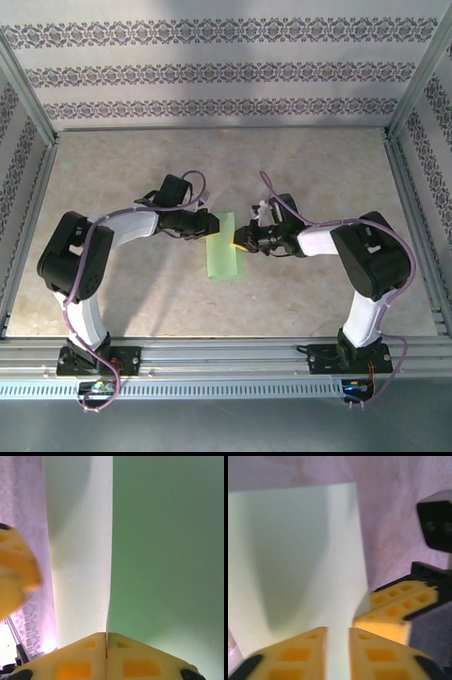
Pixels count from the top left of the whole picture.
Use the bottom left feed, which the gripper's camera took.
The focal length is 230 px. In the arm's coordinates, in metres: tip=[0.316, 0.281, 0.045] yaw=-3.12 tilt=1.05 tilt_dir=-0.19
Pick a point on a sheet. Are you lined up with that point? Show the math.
Sheet: pixel (174, 520)
Going straight down, the gripper lands at: (165, 622)
Error right in the picture: about 0.002 m
Error up in the picture: about 0.049 m
Picture right, in the arm's axes = (cos(yaw), sin(yaw)) = (cos(-3.12), sin(-3.12)) = (-1.000, -0.022)
Picture up, in the arm's axes = (-sin(yaw), cos(yaw)) = (0.022, -1.000)
Move = error right * picture right + error up * picture up = 0.002 * (-1.000, -0.022) + 0.049 * (0.022, -1.000) = (-0.001, -0.049) m
New position = tip + move = (0.316, 0.281) + (-0.001, -0.049) = (0.315, 0.232) m
Distance to move = sqrt((-0.001)^2 + (-0.049)^2) = 0.049 m
Lined up (within 0.02 m)? 0.049 >= 0.02, so no
